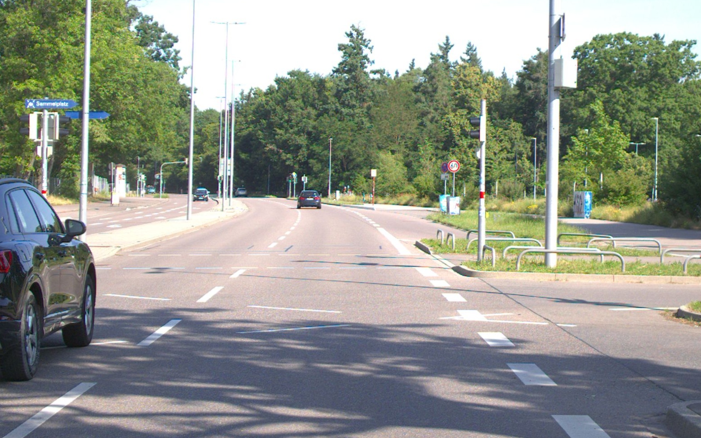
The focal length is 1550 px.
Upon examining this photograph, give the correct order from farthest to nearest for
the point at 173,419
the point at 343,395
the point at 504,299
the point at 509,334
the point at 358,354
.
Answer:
the point at 504,299 > the point at 509,334 > the point at 358,354 > the point at 343,395 > the point at 173,419

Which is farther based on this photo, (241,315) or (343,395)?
(241,315)

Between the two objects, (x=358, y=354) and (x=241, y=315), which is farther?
(x=241, y=315)

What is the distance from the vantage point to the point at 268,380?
1213cm

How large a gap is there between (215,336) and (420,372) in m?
3.55

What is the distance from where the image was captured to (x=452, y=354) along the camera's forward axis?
46.8 feet

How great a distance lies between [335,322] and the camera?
17647 mm

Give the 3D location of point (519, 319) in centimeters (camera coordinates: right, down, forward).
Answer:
(196, 116, 1801)

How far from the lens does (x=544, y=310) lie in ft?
63.7

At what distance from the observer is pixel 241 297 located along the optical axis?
70.0ft

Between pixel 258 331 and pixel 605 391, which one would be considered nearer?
pixel 605 391

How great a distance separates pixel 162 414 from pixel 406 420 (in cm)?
162

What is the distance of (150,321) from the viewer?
17554 millimetres

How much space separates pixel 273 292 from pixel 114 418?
12435mm

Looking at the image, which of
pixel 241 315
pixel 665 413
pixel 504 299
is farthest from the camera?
pixel 504 299

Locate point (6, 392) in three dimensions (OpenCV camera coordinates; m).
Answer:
(-2.49, 1.25, 11.29)

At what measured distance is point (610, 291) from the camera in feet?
77.5

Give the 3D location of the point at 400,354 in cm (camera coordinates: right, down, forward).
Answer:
(46, 124, 1425)

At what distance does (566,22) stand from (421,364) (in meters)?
15.6

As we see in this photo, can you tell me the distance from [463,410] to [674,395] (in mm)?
1937

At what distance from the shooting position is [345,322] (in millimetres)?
17629

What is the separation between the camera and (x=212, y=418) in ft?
33.3

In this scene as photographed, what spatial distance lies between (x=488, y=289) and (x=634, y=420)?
503 inches
